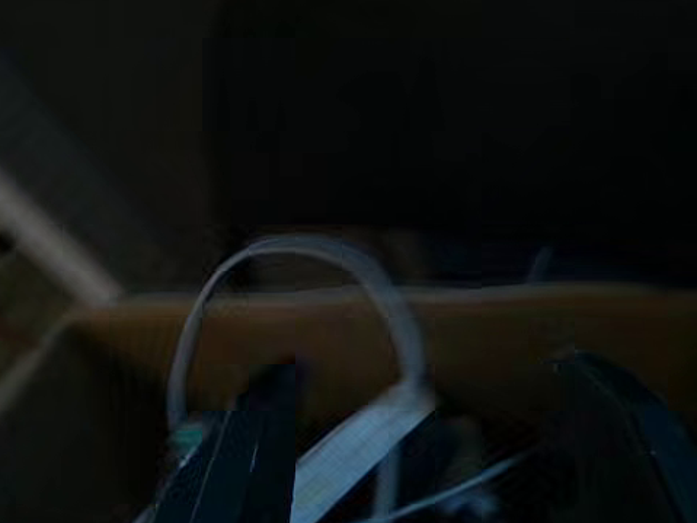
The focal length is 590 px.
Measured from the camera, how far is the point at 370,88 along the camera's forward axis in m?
0.346

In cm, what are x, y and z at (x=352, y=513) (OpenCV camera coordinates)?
(0.2, 12.6, 29.3)

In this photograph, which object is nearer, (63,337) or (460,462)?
(460,462)

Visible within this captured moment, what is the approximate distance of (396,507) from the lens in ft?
0.964

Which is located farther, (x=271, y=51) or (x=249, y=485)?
(x=271, y=51)

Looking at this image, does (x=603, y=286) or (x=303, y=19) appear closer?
(x=603, y=286)

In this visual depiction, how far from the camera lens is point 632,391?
84 mm

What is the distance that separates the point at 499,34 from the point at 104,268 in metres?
0.853

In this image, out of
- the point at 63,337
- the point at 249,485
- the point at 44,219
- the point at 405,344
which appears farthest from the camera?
the point at 44,219

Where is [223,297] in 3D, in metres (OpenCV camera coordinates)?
(-0.082, 0.024, 0.397)

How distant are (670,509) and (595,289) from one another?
0.766 ft

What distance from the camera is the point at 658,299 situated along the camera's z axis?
0.880ft

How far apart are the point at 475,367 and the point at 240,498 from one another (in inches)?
11.08

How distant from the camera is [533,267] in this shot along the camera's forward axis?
1.050ft

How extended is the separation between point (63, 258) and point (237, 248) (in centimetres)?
62.0

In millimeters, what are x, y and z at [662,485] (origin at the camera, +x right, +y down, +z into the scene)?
(38, 27, 68)

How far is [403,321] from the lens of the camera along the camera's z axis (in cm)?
33.1

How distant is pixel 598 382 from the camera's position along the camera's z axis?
8.8cm

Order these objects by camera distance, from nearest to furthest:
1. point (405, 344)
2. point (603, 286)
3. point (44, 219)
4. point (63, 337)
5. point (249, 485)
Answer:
point (249, 485) < point (603, 286) < point (405, 344) < point (63, 337) < point (44, 219)

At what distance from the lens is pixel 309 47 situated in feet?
1.199

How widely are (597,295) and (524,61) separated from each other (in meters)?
0.118

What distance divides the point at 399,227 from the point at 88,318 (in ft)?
0.820

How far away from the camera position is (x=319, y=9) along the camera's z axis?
0.352m
